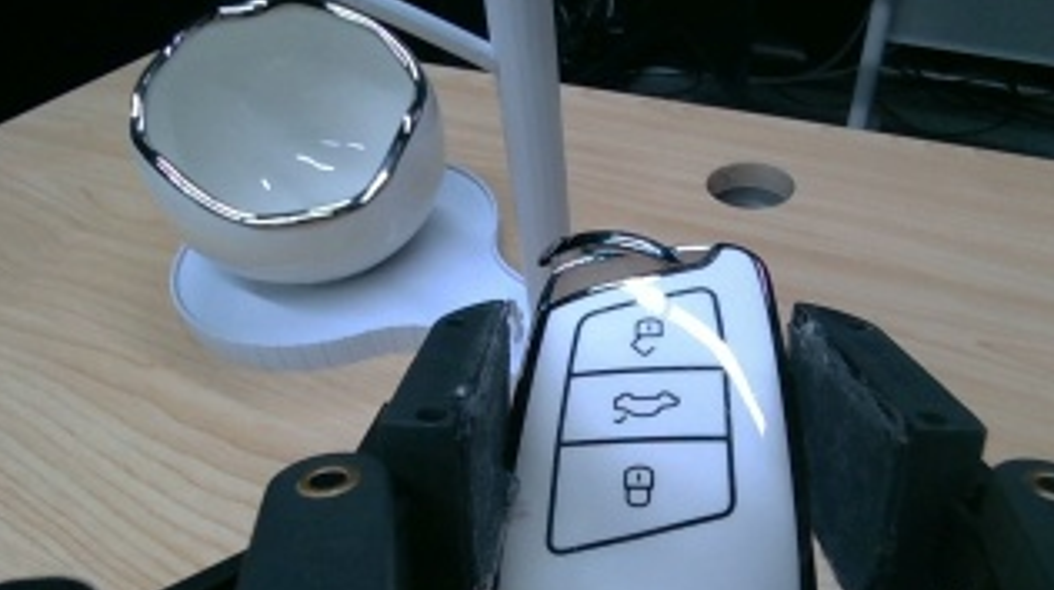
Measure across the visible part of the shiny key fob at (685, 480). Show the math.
True size ≈ 3.6 cm
Endpoints: (514, 471), (800, 487)
Size in the image = √((800 - 514)² + (487 - 471)²) = 286 px
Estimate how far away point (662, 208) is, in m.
0.403
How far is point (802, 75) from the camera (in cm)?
191.0
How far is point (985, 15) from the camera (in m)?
1.394
